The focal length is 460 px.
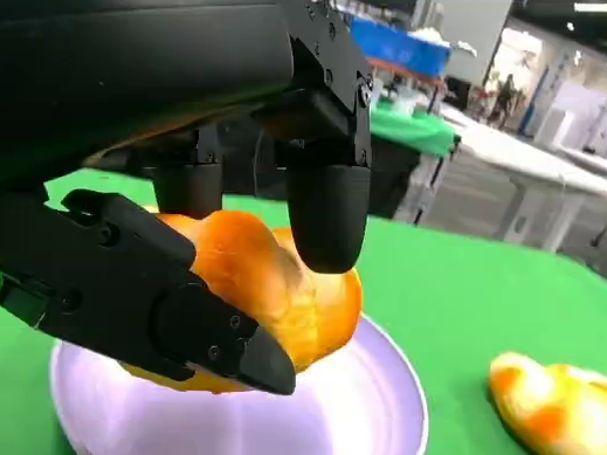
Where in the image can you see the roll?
(274, 297)

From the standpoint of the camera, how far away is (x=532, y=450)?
282 mm

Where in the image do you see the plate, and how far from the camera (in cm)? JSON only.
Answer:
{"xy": [319, 438], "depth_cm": 24.4}

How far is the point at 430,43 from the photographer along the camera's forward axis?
1.044 m

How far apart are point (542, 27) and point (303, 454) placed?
6.294m

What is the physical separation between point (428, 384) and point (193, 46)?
0.296m

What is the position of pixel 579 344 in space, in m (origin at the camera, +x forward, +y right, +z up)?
(0.431, 0.258, -0.110)

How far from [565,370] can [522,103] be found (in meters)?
6.086

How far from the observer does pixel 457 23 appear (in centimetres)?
140.6

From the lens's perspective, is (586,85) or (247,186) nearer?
(247,186)

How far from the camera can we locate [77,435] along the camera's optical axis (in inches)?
7.21

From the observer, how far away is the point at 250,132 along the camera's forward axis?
0.947m

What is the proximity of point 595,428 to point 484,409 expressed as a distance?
0.064 metres

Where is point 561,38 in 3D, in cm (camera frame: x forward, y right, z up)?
(530.2, 303.0, 223.3)

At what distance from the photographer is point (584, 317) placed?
490 millimetres

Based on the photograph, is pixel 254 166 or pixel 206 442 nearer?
pixel 206 442

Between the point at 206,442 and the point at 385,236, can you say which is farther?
the point at 385,236

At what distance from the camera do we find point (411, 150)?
1.045m

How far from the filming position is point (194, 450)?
21.6cm
